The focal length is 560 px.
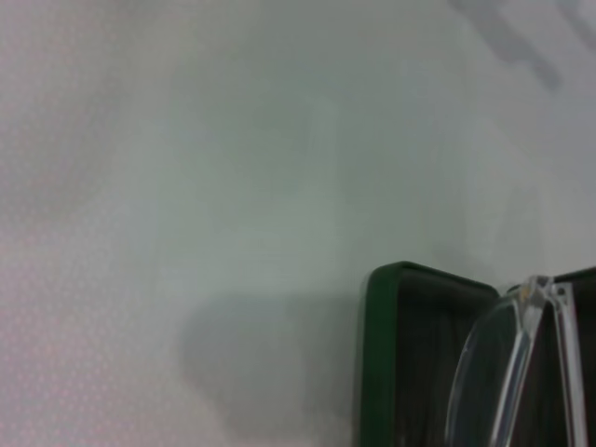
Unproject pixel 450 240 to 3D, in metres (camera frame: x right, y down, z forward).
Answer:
(0.068, 0.007, 0.262)

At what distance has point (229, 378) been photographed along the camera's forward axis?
20.4 centimetres

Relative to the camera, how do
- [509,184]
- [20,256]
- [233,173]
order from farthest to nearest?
[509,184] → [233,173] → [20,256]

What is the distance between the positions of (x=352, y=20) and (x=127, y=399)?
196 millimetres

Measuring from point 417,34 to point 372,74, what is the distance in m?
0.04

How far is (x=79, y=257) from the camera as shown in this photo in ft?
0.64

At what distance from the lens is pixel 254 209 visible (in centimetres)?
22.5

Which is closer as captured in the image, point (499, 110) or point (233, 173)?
point (233, 173)

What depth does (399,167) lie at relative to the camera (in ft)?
0.85

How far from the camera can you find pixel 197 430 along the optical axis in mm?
195

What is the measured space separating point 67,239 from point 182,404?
0.07 m

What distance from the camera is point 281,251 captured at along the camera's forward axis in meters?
0.23

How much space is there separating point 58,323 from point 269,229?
0.08 metres

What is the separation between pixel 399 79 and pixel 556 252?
120 millimetres

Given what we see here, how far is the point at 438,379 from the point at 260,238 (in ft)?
0.30

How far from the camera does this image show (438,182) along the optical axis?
0.880 feet

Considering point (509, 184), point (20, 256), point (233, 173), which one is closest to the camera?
point (20, 256)

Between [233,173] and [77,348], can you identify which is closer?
[77,348]

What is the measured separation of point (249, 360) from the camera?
208 millimetres

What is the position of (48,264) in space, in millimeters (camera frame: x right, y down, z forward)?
(-85, 13, 189)

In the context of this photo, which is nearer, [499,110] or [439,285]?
[439,285]

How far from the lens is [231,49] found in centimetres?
24.0

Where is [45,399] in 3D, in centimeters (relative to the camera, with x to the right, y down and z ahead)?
(-8.1, 5.5, 17.9)
